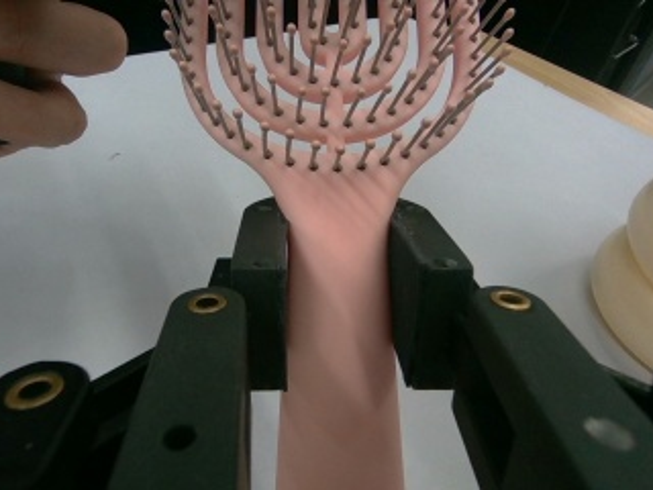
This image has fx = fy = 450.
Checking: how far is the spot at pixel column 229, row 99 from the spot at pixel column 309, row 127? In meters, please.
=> 0.277 m
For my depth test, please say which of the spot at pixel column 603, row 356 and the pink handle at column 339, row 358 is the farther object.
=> The spot at pixel column 603, row 356
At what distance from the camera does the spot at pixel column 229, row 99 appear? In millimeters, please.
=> 345 mm
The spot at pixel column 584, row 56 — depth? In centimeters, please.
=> 135.0 cm
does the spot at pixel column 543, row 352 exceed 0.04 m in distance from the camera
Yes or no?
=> Yes
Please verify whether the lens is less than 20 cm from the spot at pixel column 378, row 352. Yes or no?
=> Yes
